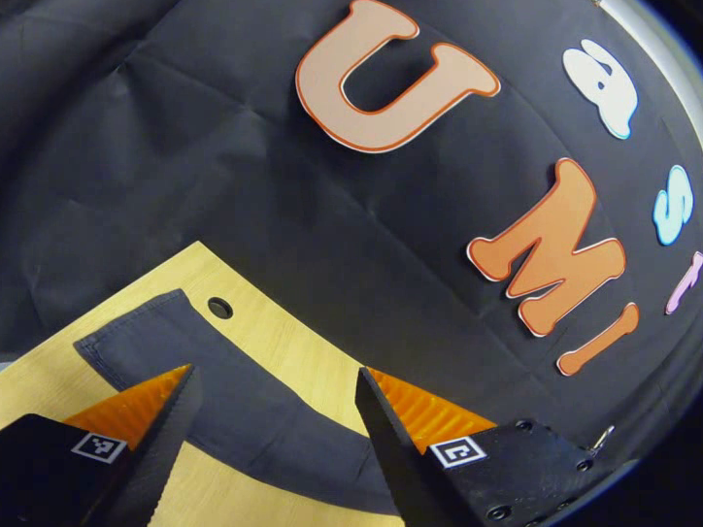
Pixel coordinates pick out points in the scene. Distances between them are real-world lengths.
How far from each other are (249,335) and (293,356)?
4.64 inches

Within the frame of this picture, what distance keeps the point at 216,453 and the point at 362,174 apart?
57.7cm

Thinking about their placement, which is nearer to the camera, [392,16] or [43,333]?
[392,16]

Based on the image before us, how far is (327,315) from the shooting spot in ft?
2.44

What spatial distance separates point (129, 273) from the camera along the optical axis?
0.65 meters

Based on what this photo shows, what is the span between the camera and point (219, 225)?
0.67 meters

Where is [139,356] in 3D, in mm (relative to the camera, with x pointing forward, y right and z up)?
(352, -293, -162)

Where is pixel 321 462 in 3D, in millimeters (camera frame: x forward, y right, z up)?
(448, -26, -403)

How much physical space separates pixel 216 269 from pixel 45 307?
19.98 inches

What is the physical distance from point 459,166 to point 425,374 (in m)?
0.60

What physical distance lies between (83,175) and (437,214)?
0.73 metres

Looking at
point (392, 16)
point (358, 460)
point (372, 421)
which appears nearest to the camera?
point (372, 421)

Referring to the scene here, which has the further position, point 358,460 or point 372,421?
point 358,460

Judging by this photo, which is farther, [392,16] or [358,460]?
[358,460]

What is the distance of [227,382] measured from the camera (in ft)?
1.48

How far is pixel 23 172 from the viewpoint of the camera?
306mm

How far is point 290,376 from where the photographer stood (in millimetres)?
591

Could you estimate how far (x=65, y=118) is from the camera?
12.70 inches

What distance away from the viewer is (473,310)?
2.175 feet

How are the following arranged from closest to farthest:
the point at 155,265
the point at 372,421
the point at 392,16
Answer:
the point at 372,421, the point at 392,16, the point at 155,265

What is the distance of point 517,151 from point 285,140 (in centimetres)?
44.2

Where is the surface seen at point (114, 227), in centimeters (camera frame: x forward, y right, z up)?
(56.1, -54.3, 8.8)

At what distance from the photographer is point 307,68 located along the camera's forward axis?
17.95 inches
